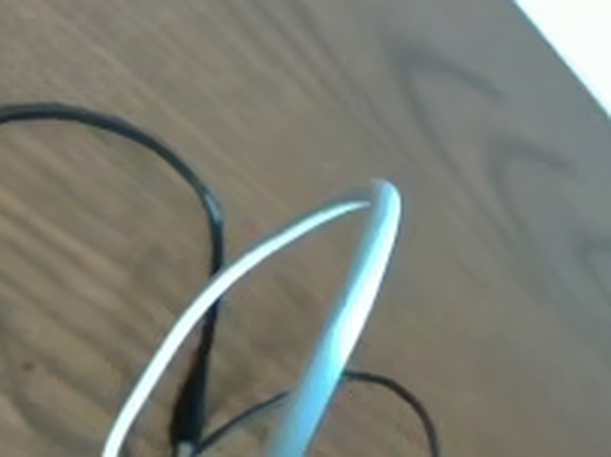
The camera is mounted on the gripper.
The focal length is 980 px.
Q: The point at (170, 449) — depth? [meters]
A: Around 0.361 m
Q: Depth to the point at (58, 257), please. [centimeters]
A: Around 33.4 cm
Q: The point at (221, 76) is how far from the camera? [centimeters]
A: Around 40.9 cm
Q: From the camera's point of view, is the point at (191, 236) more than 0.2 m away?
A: Yep
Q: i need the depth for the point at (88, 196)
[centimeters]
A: Around 34.8 cm
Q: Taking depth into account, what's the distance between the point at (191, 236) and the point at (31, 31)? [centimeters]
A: Around 10.0 cm
